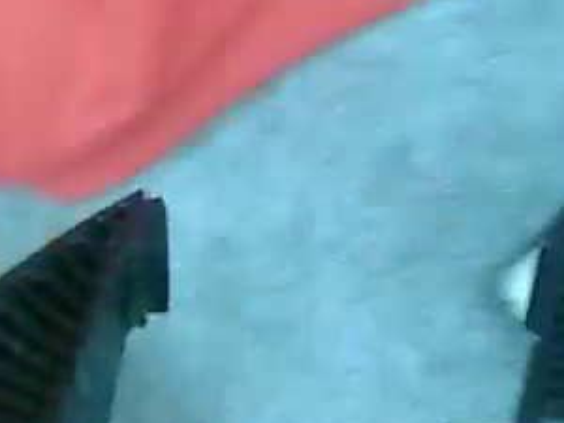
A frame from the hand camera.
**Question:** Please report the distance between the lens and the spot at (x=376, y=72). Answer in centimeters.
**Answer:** around 22.0 centimeters

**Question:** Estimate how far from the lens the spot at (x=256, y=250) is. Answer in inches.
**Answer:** around 9.8 inches

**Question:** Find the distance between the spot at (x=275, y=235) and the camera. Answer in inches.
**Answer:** around 9.7 inches

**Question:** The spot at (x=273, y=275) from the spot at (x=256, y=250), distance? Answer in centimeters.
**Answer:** around 1.0 centimeters

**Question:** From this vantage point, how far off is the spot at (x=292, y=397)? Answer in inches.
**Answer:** around 11.0 inches

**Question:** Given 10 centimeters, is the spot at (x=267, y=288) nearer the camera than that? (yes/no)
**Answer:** no

